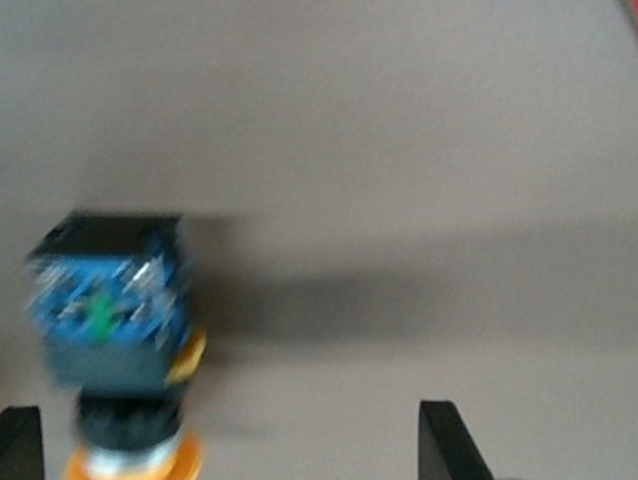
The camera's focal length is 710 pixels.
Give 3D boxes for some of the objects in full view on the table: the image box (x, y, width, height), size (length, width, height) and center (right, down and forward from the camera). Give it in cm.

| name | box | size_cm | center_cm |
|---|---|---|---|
| blue electronic part | [31, 217, 159, 130] | [3.8, 2.9, 2.8] | [-5.3, 0.8, 18.9] |

